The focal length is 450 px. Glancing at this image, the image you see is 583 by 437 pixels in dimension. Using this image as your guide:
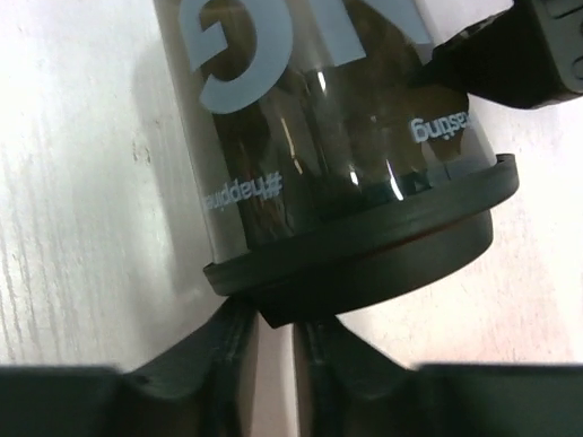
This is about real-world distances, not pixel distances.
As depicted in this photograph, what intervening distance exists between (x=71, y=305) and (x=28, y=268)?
0.02m

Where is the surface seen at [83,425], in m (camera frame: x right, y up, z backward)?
(-0.017, -0.017, -0.034)

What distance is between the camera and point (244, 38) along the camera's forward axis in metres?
0.11

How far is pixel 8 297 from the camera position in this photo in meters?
0.14

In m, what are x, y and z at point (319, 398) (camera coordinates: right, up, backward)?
(0.005, -0.035, -0.085)

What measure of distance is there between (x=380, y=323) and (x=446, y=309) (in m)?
0.03

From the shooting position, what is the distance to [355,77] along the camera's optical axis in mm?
105

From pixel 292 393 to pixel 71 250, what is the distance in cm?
9.6

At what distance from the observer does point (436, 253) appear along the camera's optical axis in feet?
0.33

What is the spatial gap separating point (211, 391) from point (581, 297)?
0.693ft

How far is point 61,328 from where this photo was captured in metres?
0.14

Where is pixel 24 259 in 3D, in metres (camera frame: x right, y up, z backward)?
(-0.088, -0.013, -0.143)

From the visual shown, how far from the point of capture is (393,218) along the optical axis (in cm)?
9.5

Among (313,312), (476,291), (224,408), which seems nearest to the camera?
(224,408)

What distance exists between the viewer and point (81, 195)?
150 mm

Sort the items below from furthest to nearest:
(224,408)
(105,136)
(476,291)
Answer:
(476,291) → (105,136) → (224,408)

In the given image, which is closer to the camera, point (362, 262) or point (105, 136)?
point (362, 262)

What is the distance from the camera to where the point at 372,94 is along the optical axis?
10.5cm

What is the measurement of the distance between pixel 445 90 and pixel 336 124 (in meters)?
0.03

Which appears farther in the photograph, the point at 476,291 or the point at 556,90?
the point at 476,291

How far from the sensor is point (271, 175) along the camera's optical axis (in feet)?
0.35

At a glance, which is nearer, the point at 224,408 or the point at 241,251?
the point at 224,408

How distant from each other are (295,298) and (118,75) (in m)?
0.11
